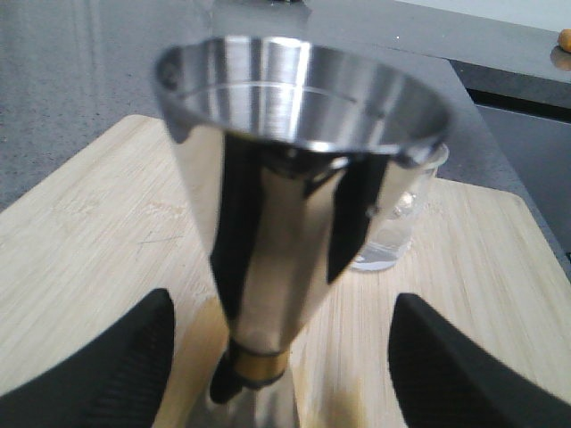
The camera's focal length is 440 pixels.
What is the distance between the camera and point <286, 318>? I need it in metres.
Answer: 0.08
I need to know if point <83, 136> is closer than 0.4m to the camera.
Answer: yes
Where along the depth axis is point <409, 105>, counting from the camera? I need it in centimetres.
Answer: 8
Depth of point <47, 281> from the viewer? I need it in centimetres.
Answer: 17
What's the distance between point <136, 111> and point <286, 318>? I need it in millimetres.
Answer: 318
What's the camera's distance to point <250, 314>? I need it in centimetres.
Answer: 8
